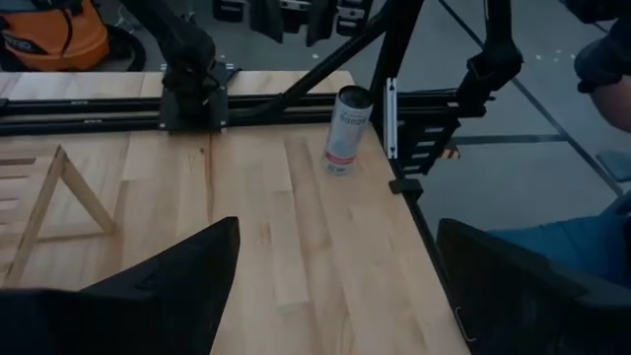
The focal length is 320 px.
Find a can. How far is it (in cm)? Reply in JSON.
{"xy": [353, 99], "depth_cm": 48.3}
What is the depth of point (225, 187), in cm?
53.9
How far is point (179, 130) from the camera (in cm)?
60.5
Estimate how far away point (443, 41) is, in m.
2.910
